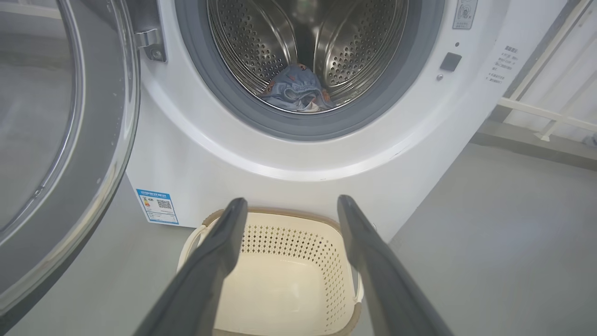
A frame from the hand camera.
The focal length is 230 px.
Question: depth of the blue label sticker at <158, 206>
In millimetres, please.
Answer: 467 millimetres

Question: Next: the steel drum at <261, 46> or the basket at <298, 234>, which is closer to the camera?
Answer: the basket

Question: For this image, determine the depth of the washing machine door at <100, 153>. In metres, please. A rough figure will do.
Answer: 0.17 metres

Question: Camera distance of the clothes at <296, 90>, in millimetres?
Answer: 454 millimetres

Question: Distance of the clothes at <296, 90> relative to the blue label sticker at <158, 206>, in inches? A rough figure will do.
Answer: 15 inches

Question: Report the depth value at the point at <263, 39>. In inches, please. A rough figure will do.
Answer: 23 inches

